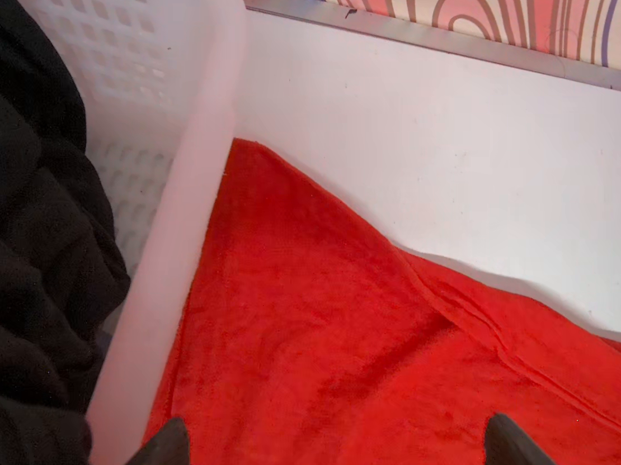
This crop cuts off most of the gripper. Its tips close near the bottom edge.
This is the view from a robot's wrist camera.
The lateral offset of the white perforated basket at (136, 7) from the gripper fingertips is 3 inches to the left.
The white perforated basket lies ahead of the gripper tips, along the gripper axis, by 5 inches.
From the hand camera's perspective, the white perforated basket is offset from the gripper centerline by 4 inches up.
